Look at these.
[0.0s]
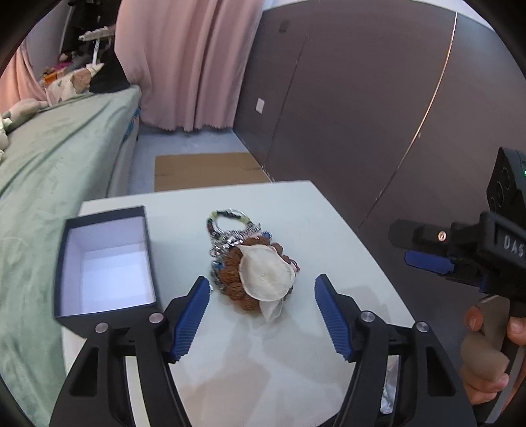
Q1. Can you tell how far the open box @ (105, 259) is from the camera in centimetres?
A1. 18.8 centimetres

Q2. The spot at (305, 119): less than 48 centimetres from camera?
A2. no

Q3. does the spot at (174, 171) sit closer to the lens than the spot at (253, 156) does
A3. yes

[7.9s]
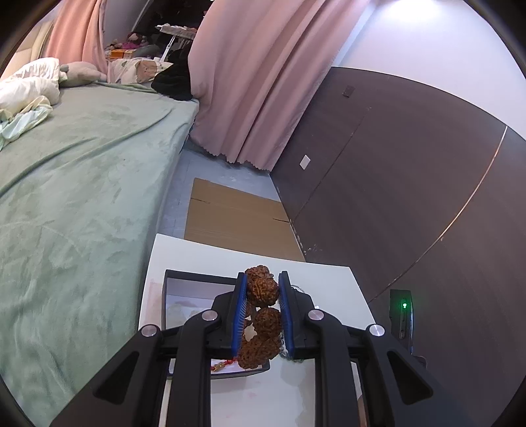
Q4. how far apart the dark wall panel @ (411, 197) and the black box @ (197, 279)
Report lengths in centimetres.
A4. 81.8 centimetres

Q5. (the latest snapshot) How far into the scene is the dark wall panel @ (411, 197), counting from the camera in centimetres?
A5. 65.0 centimetres

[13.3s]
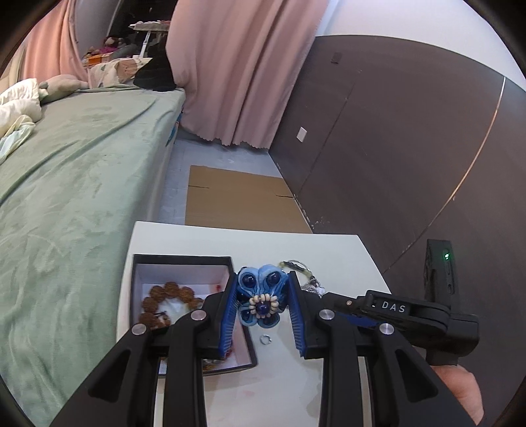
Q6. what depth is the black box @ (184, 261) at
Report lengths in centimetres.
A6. 19.7 centimetres

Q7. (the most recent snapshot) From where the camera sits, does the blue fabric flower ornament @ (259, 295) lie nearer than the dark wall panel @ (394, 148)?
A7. yes

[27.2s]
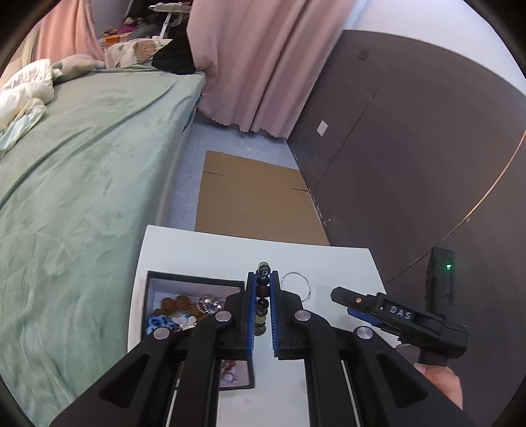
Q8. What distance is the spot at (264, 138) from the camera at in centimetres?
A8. 162.8 centimetres

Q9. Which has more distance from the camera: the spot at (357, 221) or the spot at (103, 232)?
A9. the spot at (357, 221)

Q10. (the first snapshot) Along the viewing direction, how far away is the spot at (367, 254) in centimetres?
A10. 30.4 centimetres

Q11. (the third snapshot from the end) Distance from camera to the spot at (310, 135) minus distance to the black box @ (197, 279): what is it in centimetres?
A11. 116.4 centimetres

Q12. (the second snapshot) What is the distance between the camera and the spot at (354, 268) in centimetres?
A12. 84.9 centimetres

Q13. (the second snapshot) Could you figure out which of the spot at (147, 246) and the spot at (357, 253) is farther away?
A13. the spot at (357, 253)

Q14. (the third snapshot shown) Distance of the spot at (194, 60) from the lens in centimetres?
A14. 97.9 centimetres

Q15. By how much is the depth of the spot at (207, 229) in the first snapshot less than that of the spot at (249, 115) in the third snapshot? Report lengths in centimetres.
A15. 115.0 centimetres

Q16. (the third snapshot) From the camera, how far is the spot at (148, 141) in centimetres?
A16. 46.8 centimetres

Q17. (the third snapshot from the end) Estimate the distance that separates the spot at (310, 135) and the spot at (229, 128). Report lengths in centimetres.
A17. 62.9 centimetres

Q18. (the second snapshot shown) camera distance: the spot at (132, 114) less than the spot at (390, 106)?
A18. yes

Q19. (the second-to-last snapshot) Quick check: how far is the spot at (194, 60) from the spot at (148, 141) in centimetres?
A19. 103.9 centimetres

